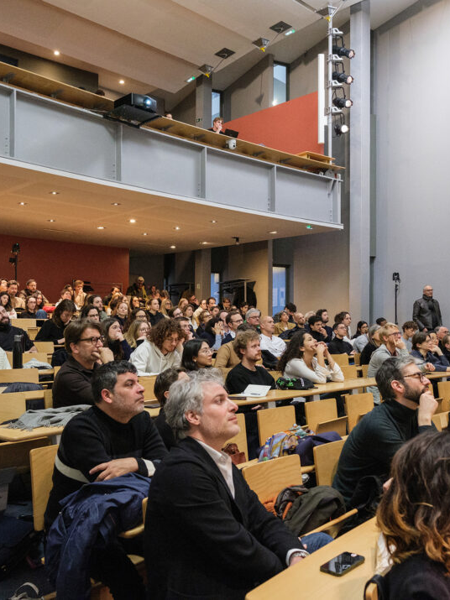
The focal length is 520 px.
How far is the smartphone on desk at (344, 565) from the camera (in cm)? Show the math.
Edge pixels: (319, 570), (364, 558)
Physical size ≈ 14.0 cm
Size in the image = √((364 − 319)² + (570 − 558)²) = 47 px
Depth = focal length × physical size / size in the image = 520 × 14.0 / 47 = 154.9 cm
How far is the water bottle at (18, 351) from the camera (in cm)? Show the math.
Edge pixels: (17, 334), (17, 368)
Physical size ≈ 32.1 cm
Size in the image = 368 − 334 = 34 px
Depth = focal length × physical size / size in the image = 520 × 32.1 / 34 = 490.9 cm
